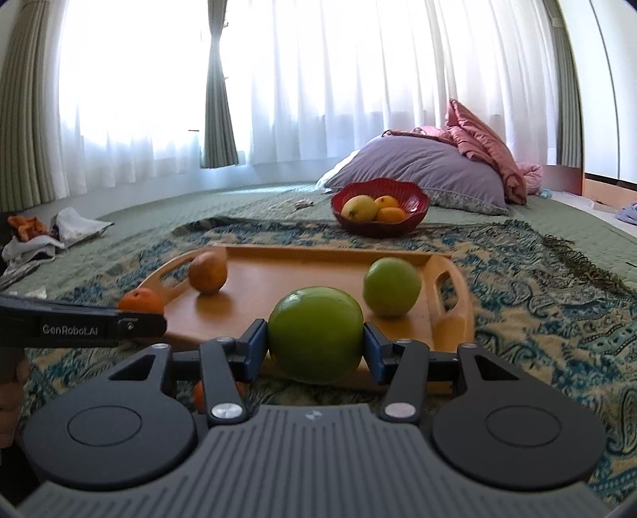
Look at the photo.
Nearer to camera: the spot at (x=104, y=219), or the spot at (x=403, y=106)?
(A) the spot at (x=104, y=219)
(B) the spot at (x=403, y=106)
(A) the spot at (x=104, y=219)
Tell me how far into the scene the spot at (x=84, y=248) sits, measured from the camera.
(A) 139.5cm
(B) 96.0cm
(C) 66.1cm
(D) 45.5cm
(C) 66.1cm
70cm: is the spot at (x=212, y=23) farther than that from the camera?
(A) No
(B) Yes
(B) Yes
Work out whether the spot at (x=260, y=234) or the spot at (x=476, y=46) is the more distant one.
(A) the spot at (x=476, y=46)
(B) the spot at (x=260, y=234)
(A) the spot at (x=476, y=46)
